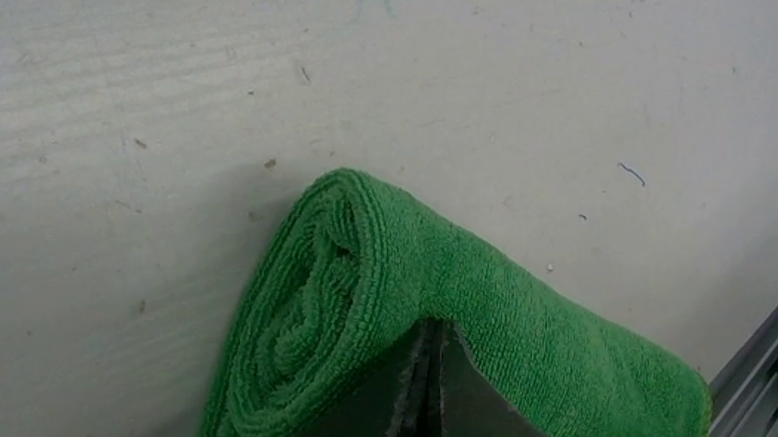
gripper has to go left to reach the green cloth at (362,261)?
Yes
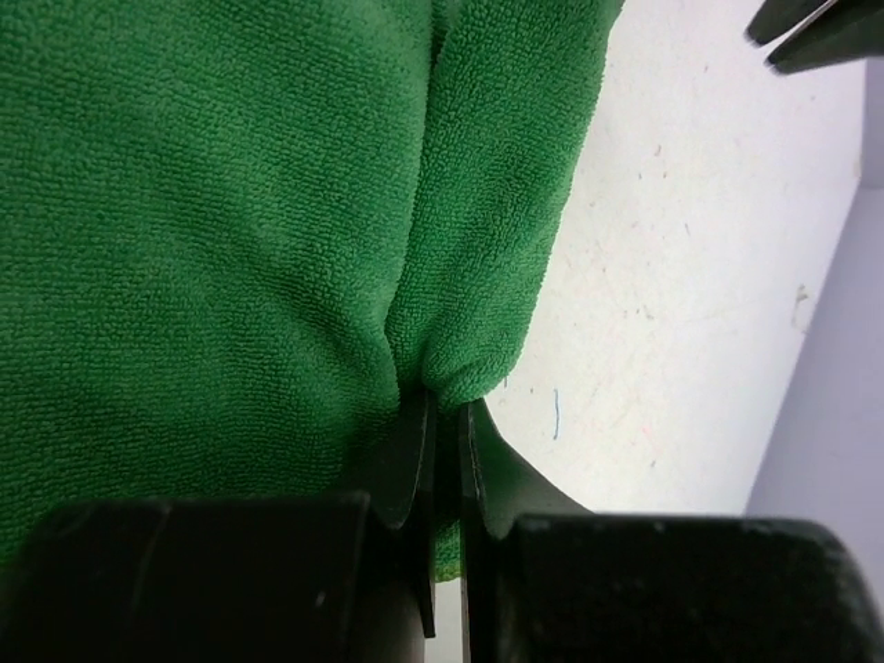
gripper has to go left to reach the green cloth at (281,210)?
Yes
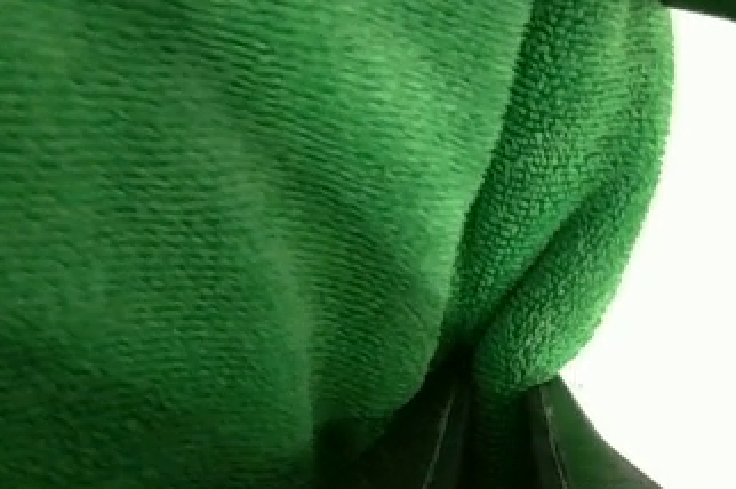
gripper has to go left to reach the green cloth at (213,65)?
Yes
